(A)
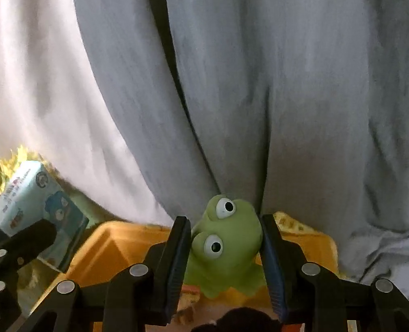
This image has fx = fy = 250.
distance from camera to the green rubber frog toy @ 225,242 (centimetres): 10.1
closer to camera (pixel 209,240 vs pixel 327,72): pixel 209,240
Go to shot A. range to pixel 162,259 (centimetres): 8.6
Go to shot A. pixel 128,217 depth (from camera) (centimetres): 39.6
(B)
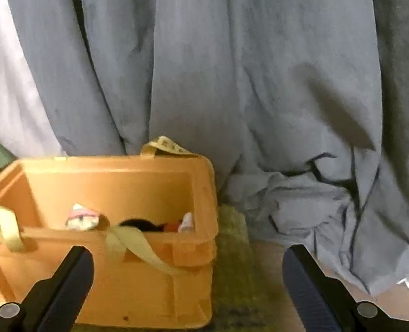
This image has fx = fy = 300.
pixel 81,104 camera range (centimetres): 38.9
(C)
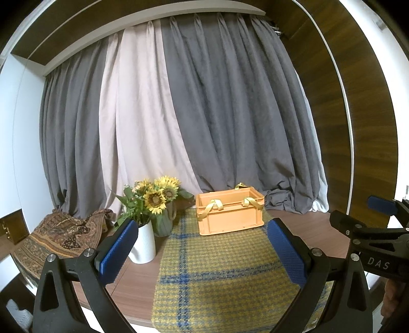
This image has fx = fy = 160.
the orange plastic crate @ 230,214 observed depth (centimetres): 63.2
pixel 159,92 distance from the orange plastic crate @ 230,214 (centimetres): 68.8
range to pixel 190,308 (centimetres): 28.2
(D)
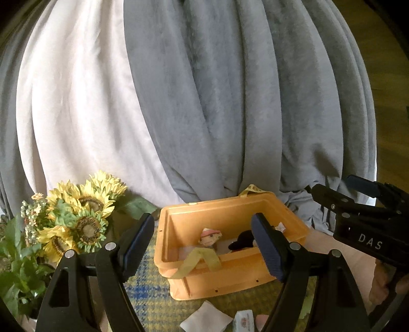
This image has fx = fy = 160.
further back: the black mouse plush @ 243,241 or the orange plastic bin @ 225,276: black mouse plush
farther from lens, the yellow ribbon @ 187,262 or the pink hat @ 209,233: pink hat
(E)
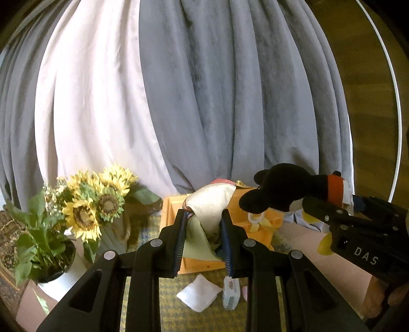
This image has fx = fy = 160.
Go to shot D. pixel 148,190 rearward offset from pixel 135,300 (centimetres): 16.4
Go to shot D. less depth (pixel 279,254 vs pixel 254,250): pixel 279,254
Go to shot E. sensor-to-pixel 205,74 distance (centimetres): 37.1
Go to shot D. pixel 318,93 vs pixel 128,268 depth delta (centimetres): 20.6
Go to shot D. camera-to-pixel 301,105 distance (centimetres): 32.2
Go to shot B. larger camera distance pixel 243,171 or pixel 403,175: pixel 243,171
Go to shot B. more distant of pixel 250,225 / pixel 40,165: pixel 250,225
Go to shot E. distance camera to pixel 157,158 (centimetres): 52.2
